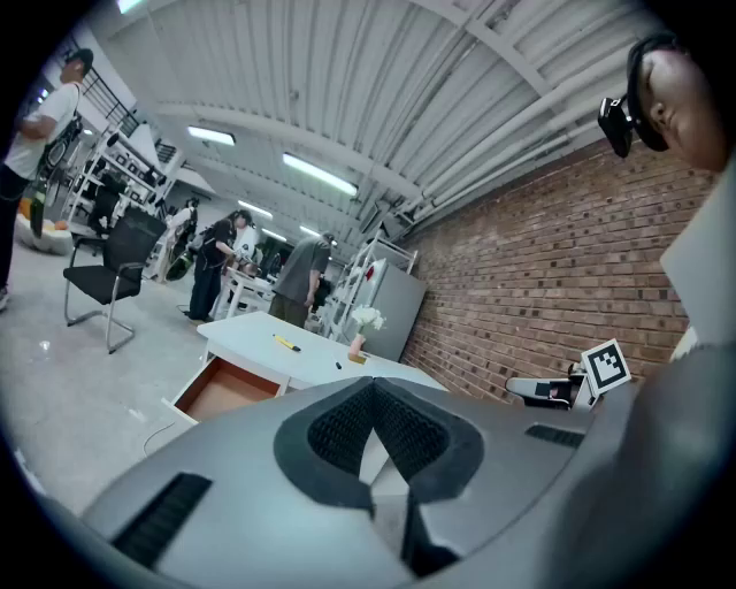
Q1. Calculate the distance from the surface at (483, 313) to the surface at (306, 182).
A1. Approximately 3.79 m

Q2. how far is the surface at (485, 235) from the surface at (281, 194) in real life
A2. Approximately 4.52 m

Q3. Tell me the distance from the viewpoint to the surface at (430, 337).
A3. Approximately 1.49 m

